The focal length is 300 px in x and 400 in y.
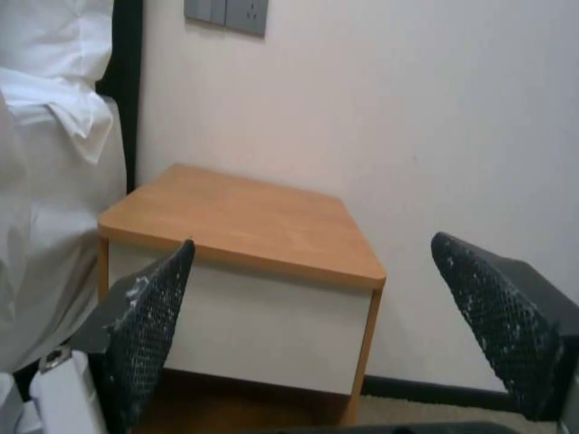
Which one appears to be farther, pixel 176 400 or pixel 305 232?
pixel 176 400

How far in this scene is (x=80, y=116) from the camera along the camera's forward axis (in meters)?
0.42

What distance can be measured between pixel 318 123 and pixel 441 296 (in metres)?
0.51

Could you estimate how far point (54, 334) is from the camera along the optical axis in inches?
15.40

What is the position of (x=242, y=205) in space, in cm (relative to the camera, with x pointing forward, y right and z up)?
(53.1, -8.5, 2.0)

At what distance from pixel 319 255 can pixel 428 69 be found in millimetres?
480

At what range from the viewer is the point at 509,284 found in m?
0.09

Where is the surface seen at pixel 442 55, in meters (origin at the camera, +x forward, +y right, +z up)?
(0.667, 0.352, 0.283)

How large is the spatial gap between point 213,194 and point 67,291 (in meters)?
0.25

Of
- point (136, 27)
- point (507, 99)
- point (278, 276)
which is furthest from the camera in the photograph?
point (507, 99)

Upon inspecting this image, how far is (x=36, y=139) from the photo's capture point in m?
0.37

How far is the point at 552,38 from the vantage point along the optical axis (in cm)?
66.8

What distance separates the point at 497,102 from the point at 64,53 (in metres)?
0.88

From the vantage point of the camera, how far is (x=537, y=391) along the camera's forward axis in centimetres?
7.8

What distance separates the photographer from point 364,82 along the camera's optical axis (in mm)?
671

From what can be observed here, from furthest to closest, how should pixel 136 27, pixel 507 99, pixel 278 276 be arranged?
1. pixel 507 99
2. pixel 136 27
3. pixel 278 276

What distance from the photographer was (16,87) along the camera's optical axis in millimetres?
374

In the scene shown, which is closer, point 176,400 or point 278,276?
point 278,276

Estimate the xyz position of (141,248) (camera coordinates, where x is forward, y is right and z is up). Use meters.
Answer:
(0.389, -0.196, -0.028)

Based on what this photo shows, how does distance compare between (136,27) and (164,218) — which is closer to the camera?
(164,218)

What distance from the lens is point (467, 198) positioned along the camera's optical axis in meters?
0.75

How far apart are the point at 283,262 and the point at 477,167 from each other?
2.011ft

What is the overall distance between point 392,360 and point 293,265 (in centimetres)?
62.2
